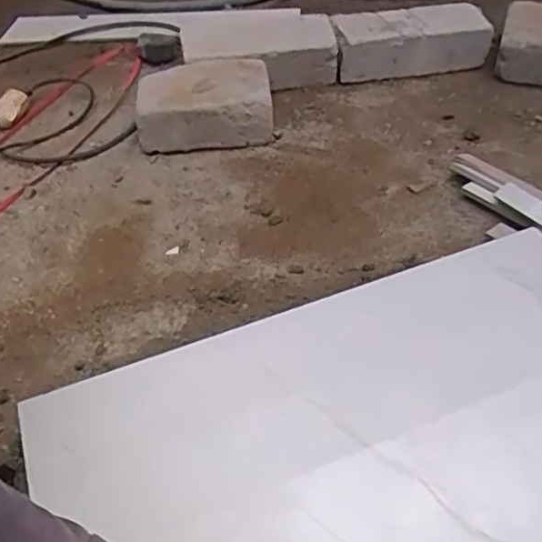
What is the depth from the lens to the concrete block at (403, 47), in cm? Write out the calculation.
Opposite edges: (340, 49), (493, 33)
True size across the view ≈ 27.0 cm
Size in the image = √((493 - 340)² + (49 - 33)²) = 154 px
Focal length ≈ 600 px
Distance from the camera = focal length × true size / size in the image = 600 × 27.0 / 154 = 105.2 cm
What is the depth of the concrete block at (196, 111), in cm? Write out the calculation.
Opposite edges: (134, 111), (272, 100)
True size across the view ≈ 21.5 cm
Size in the image = √((272 - 134)² + (111 - 100)²) = 138 px
Distance from the camera = focal length × true size / size in the image = 600 × 21.5 / 138 = 93.5 cm
